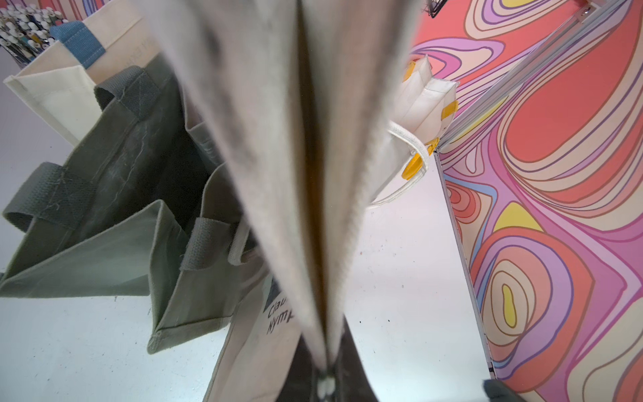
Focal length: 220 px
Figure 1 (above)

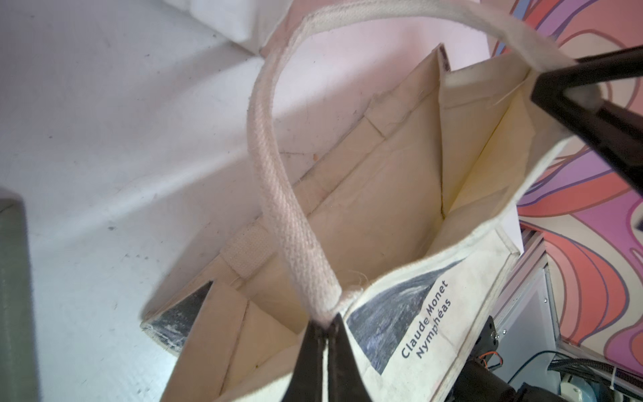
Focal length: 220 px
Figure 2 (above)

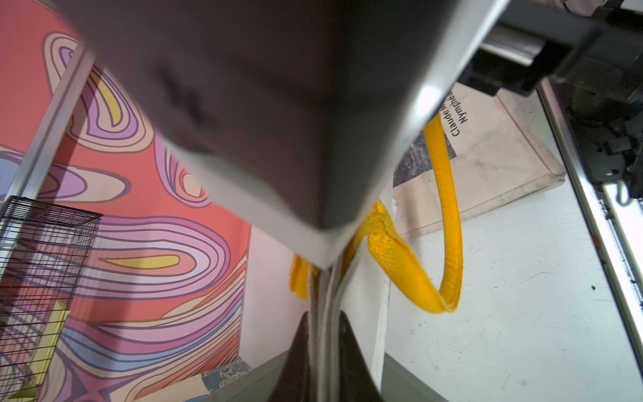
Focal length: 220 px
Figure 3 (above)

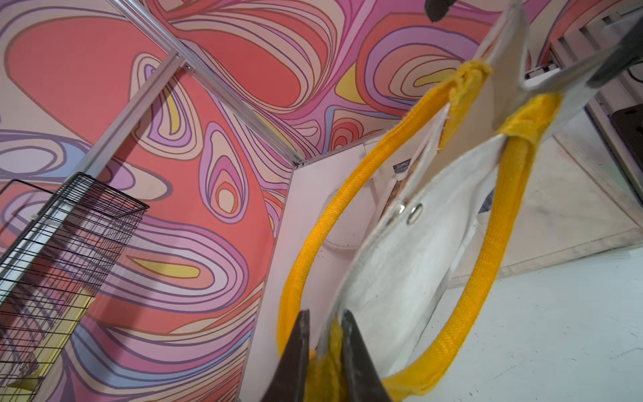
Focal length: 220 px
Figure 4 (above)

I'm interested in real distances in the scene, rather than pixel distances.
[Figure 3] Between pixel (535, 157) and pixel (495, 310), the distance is 8 inches.
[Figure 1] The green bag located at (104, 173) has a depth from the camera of 8 inches.
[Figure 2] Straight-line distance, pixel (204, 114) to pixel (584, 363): 32 inches.
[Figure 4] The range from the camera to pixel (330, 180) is 27 inches.
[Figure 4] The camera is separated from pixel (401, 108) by 25 inches.
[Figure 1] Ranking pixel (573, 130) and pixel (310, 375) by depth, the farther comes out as pixel (573, 130).
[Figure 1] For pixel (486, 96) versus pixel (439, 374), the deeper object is pixel (486, 96).
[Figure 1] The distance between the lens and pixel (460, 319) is 22 inches.
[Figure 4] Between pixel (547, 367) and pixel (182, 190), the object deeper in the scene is pixel (182, 190).
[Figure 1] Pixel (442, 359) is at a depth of 20 inches.
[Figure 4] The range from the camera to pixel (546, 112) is 4 inches.
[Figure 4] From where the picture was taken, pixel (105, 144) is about 17 inches away.
